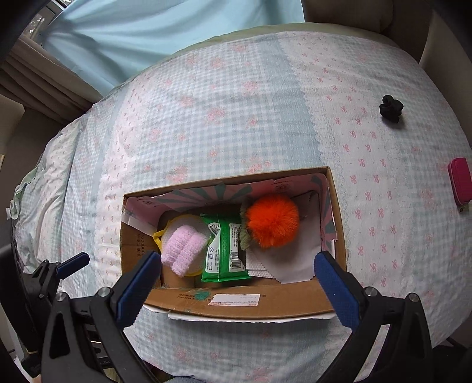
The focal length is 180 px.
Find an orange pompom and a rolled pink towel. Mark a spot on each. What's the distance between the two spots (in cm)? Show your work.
Orange pompom: at (271, 219), depth ≈ 22.6 cm
Rolled pink towel: at (183, 246), depth ≈ 26.3 cm
Gap across the image ≈ 13.4 cm
Depth gap = 26.3 - 22.6 = 3.7 cm
Straight-line distance = √(gap across the image² + depth gap²) = √(13.4² + 3.7²) = 13.9 cm
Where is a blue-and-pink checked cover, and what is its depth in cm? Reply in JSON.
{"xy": [236, 118], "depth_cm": 35.1}
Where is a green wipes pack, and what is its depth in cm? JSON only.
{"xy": [224, 250], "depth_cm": 25.7}
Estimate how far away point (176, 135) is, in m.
0.390
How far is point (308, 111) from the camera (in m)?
0.305
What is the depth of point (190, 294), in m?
0.259
